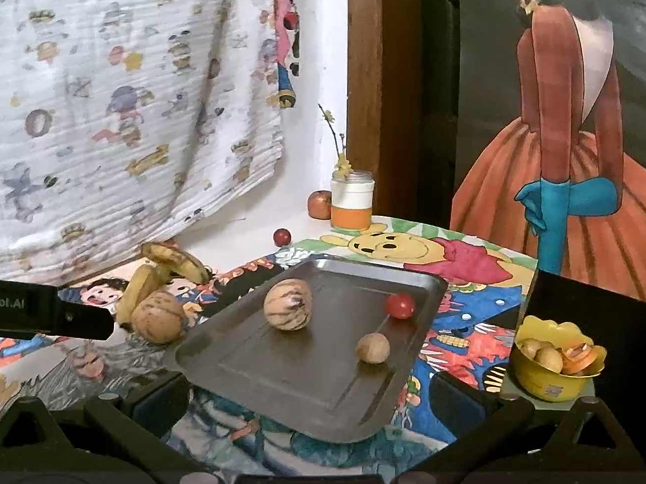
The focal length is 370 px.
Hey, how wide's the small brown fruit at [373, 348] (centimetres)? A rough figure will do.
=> 3 cm
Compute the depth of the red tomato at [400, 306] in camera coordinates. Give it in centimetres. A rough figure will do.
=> 39 cm
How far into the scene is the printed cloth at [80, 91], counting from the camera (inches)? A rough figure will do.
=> 14 in
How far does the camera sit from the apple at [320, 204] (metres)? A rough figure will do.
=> 0.76 m
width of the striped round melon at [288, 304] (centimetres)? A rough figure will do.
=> 5 cm
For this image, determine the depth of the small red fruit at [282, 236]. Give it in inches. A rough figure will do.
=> 24 in
